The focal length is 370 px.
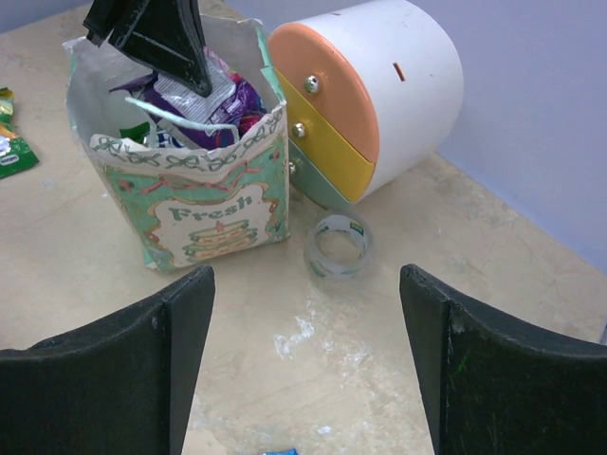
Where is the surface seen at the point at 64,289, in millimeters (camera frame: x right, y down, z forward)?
(-315, 73, 474)

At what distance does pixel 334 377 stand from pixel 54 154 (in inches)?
20.85

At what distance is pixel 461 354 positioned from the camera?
0.091 metres

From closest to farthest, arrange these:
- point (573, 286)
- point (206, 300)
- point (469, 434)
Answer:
point (469, 434) → point (206, 300) → point (573, 286)

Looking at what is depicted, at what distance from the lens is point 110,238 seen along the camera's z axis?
51.6cm

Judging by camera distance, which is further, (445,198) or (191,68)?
(445,198)

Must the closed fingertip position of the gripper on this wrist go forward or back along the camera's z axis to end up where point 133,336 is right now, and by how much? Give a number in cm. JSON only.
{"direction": "back", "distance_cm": 6.7}

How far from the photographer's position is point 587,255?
0.633 meters

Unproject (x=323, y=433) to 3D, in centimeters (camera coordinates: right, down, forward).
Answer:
(1.7, 24.1, 44.2)

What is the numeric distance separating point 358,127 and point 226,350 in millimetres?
315

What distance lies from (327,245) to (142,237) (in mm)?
262

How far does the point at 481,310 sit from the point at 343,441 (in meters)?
0.416

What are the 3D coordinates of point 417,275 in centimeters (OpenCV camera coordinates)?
(3.7, 1.5, 12.9)

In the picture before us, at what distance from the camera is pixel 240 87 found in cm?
33.8

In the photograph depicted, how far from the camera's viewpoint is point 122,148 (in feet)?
0.986

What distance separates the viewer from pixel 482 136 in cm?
63.6

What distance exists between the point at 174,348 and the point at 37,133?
64.1 cm

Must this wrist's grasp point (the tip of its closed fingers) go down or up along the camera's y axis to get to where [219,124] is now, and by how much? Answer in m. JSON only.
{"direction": "up", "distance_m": 0.114}

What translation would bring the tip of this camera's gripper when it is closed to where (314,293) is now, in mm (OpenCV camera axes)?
(8, 70, 376)

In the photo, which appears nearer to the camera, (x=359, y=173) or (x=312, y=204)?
(x=359, y=173)

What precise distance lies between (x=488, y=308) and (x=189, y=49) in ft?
0.983

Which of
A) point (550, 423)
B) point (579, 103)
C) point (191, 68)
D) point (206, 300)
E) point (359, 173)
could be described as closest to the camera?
point (550, 423)

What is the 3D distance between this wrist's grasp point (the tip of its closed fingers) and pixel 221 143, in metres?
0.239

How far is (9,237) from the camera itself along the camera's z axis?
49.4 centimetres

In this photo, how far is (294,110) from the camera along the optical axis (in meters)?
0.485

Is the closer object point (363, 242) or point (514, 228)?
point (363, 242)

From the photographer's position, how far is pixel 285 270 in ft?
1.758
